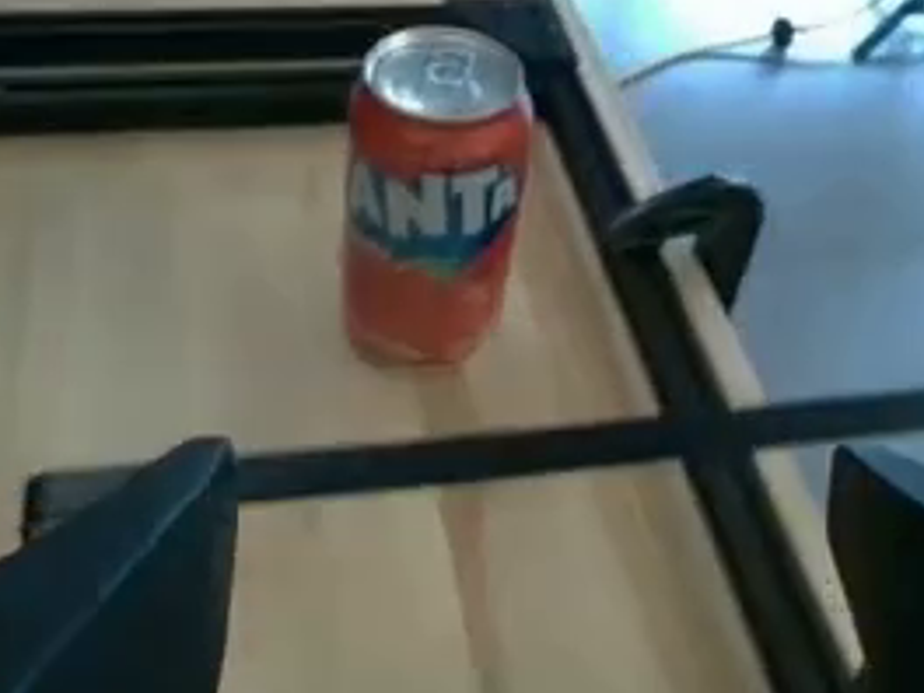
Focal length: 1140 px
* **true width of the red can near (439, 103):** 0.06 metres
